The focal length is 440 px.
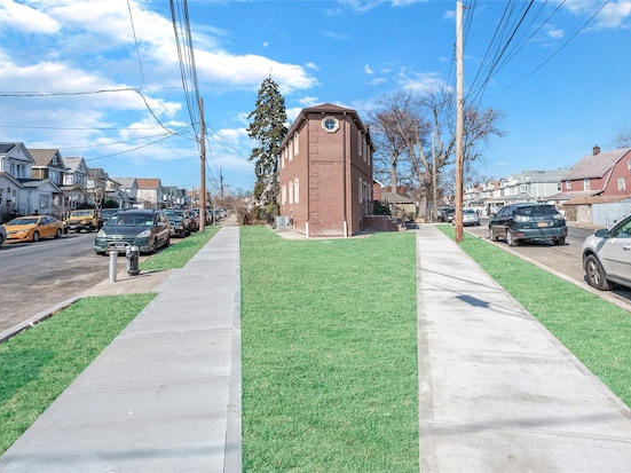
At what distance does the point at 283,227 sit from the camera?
27.4 metres

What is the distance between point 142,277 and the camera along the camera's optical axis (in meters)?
10.3

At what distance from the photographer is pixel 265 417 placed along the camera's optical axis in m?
3.28

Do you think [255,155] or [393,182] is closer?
[255,155]

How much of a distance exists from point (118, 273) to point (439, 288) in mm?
8183

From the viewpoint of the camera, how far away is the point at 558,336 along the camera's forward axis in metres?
5.23

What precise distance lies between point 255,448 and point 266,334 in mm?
2461

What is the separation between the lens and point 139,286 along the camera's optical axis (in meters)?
9.16

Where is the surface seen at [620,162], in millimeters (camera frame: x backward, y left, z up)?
(-52680, -37590, 9189)

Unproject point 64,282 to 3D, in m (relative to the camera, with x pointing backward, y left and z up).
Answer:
(-10.70, 6.05, -1.11)

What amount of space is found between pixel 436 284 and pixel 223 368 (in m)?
5.31

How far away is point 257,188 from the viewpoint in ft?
147

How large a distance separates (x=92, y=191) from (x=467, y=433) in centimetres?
6915

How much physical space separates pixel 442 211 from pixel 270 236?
33.6 m

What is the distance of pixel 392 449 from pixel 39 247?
21584 mm

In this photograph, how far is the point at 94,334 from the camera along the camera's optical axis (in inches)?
224

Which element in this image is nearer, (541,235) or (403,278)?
(403,278)

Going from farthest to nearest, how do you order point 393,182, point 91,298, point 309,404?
point 393,182 > point 91,298 > point 309,404

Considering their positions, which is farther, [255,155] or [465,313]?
[255,155]

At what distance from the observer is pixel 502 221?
56.9ft

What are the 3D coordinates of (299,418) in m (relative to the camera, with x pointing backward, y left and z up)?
(-3.22, 0.12, -1.34)

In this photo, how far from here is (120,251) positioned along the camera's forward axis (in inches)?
597

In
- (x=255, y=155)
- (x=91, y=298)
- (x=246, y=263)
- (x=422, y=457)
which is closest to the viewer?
(x=422, y=457)
